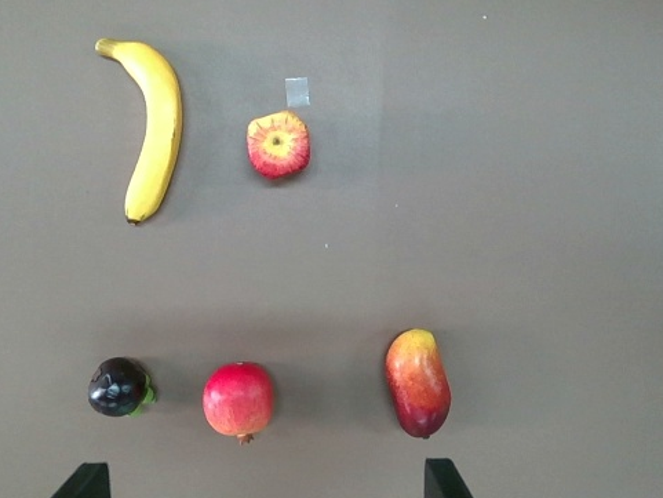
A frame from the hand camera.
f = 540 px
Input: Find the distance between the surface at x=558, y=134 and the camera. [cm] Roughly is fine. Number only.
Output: 61
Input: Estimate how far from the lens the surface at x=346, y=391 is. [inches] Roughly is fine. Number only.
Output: 24
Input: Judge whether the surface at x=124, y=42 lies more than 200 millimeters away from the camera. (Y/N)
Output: Y
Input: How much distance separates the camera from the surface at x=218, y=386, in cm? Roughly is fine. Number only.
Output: 55
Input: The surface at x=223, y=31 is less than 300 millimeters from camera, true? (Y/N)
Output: N
